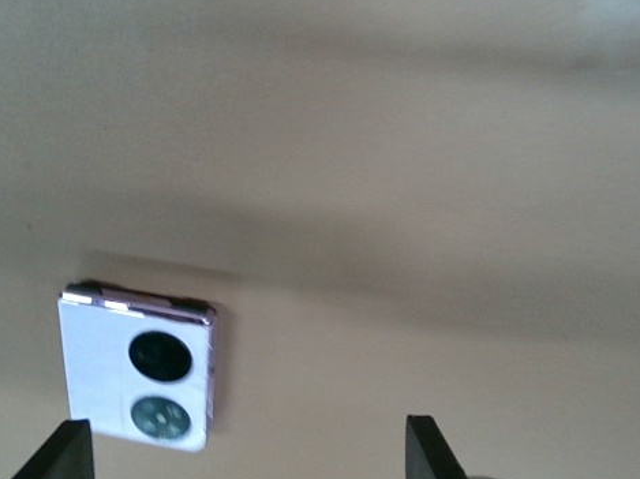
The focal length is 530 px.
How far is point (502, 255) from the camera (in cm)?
21.6
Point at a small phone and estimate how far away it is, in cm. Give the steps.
Position in the image: (137, 347)
Endpoints: (62, 351), (213, 379)
Size in pixels = sqrt((213 - 62)^2 + (379 - 351)^2) = 154 px
Real size: about 7.5 cm
Distance from the camera = focal length * real size / size in pixels = 530 * 7.5 / 154 = 25.8 cm
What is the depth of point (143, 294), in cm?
25.2
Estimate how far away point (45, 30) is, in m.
0.202
